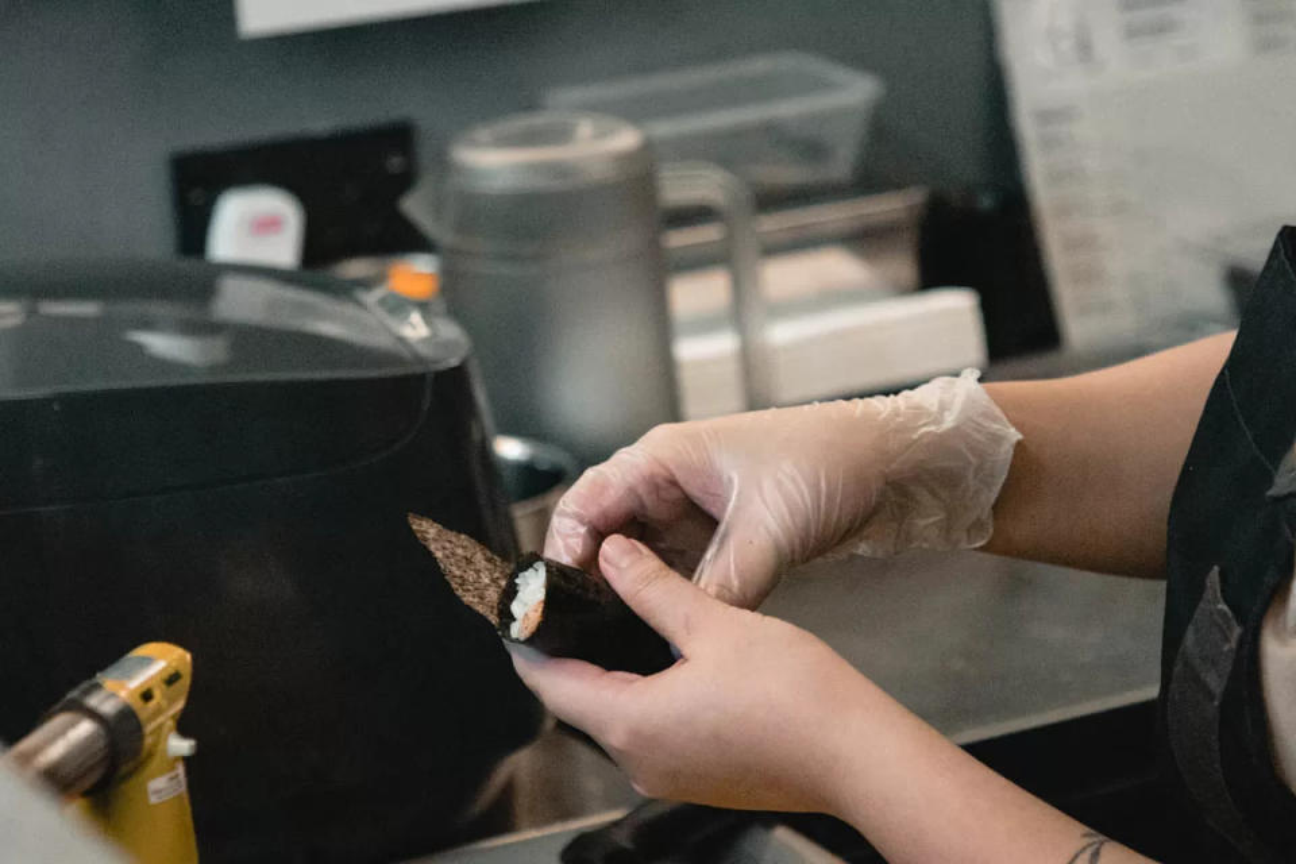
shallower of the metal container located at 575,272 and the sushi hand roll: The sushi hand roll
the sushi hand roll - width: 0.03 meters
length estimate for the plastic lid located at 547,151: 0.11 meters
